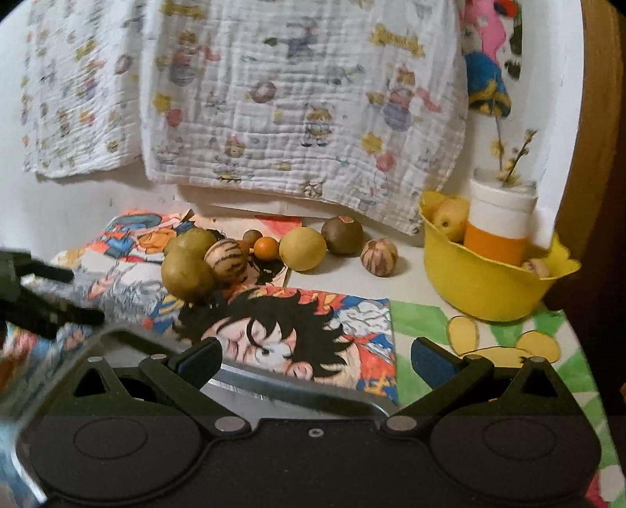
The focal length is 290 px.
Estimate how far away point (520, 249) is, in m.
0.270
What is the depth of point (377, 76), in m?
0.307
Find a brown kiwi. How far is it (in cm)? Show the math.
Pixel: (344, 237)
Edges: (342, 216), (342, 255)
Apparent size = 255 - 216 = 39 px
Real size ~ 5.5 cm
Distance from the camera = focal length * real size / apparent size = 290 * 5.5 / 39 = 40.9 cm
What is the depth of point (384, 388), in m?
0.230
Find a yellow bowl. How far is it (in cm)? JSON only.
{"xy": [488, 290], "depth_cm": 26.9}
